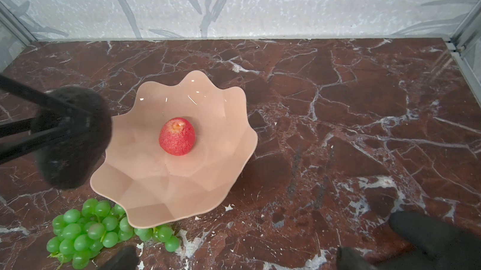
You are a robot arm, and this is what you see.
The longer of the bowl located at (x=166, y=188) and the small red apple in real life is the bowl.
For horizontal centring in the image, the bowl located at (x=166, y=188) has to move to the right.
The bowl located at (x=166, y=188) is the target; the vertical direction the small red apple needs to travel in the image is down.
